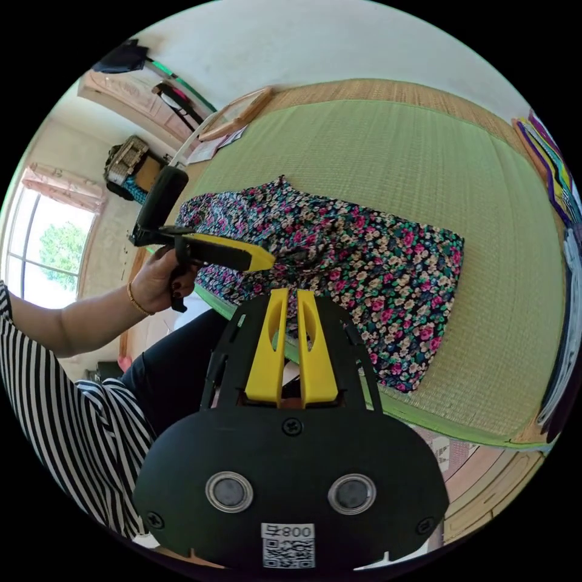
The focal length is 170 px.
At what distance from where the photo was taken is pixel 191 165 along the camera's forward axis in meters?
0.51

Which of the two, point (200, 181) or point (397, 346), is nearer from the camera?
point (397, 346)

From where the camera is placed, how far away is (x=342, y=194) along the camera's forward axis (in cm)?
22.5

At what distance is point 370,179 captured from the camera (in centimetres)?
20.9

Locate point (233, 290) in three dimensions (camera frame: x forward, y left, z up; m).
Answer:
(0.250, 0.092, 0.008)

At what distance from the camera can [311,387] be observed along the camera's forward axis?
0.06m

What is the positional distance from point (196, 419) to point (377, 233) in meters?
0.22

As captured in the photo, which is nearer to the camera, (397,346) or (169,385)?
(397,346)

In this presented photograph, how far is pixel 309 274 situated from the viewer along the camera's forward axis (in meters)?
0.21

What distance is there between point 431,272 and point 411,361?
9.5 centimetres

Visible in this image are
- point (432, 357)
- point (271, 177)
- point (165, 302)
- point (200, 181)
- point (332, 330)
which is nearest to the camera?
point (332, 330)

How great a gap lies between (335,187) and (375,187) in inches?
2.46

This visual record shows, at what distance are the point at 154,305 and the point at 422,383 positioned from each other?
0.34m

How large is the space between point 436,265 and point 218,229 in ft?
1.22

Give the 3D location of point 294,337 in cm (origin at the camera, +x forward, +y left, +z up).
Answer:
(20.2, -0.1, -5.0)

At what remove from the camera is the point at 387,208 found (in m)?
0.19

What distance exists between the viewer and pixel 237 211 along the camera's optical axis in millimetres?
298

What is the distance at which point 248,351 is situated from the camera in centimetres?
7.4

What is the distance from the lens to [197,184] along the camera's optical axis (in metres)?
0.43

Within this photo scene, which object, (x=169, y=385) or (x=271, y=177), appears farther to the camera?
(x=271, y=177)

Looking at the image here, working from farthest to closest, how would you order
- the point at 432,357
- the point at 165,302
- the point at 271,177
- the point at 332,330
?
the point at 271,177 > the point at 165,302 > the point at 432,357 > the point at 332,330

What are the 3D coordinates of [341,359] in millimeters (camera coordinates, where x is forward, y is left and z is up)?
(72, -21, -28)

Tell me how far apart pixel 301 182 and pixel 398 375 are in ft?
1.05
